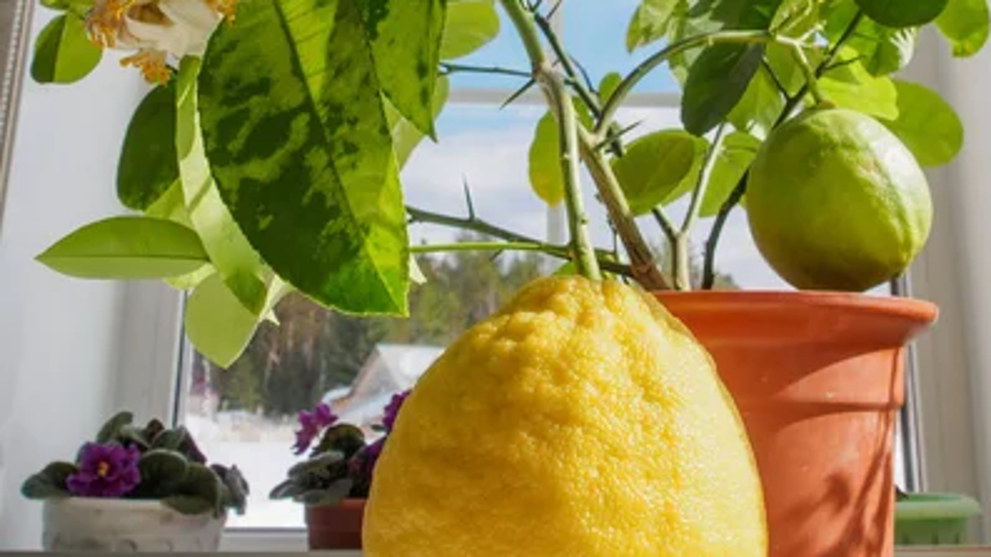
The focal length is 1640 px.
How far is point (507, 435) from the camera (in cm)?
46.7
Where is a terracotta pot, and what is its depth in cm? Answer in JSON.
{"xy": [815, 493], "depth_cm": 60.9}
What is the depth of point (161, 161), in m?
0.642
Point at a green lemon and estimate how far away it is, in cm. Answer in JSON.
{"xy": [837, 201], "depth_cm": 61.3}
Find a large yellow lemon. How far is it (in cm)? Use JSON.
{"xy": [565, 528], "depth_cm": 45.6}
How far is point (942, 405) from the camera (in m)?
1.420
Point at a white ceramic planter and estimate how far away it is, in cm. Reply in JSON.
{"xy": [128, 528], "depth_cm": 114.9}
